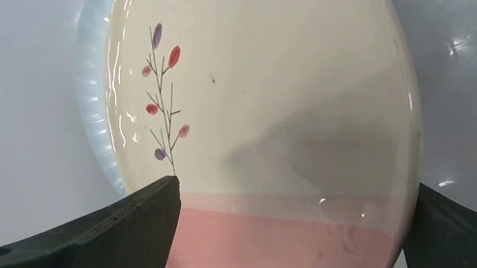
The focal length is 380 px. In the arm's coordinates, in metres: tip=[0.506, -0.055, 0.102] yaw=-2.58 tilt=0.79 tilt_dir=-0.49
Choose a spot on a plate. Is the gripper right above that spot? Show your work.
Plate: at (260, 83)
Where the gripper would land: (288, 183)
Error right in the image: about -0.017 m
Error up in the image: about 0.038 m
Image right, in the arm's axes = (cos(yaw), sin(yaw)) = (cos(-2.58), sin(-2.58)) = (-0.846, -0.533)
Image up, in the arm's axes = (-sin(yaw), cos(yaw)) = (0.533, -0.846)
Move = error right * image right + error up * image up = -0.017 * (-0.846, -0.533) + 0.038 * (0.533, -0.846) = (0.035, -0.023) m
New position = tip + move = (0.506, -0.055) + (0.035, -0.023) = (0.541, -0.078) m
Distance to move = sqrt(0.035^2 + (-0.023)^2) = 0.042 m
Lined up (within 0.02 m)? 0.042 >= 0.02, so no
